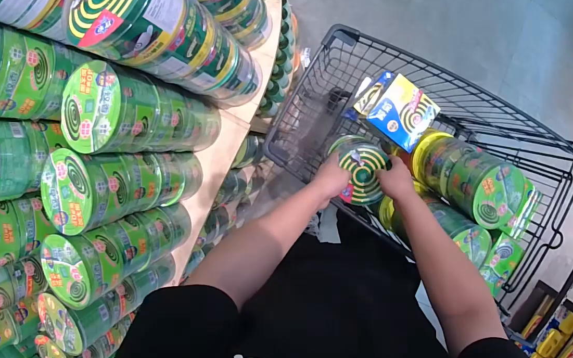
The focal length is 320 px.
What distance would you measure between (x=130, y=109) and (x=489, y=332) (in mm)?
568

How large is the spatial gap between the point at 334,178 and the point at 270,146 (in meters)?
0.201

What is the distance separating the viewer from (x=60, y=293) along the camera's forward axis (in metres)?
0.425

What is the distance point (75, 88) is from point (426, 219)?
1.948 ft

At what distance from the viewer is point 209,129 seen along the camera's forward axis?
2.358 feet

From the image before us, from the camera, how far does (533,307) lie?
120.0 cm

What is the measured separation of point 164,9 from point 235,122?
18.30 inches

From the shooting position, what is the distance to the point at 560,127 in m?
1.118

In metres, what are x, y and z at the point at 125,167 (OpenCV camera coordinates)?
(-0.270, -0.017, 0.489)

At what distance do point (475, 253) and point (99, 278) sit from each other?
2.242 feet

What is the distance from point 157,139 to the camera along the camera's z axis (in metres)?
0.507

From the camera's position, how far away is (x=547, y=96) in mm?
1171

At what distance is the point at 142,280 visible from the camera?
69.0 cm

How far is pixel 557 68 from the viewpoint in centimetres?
114.0

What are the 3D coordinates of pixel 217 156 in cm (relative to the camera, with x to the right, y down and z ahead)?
(-17.3, -5.6, 78.5)

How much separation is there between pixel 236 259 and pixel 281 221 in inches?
4.09

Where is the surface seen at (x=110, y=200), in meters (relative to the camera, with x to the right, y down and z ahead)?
(-0.276, 0.035, 0.446)

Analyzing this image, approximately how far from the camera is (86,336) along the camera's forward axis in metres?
0.443
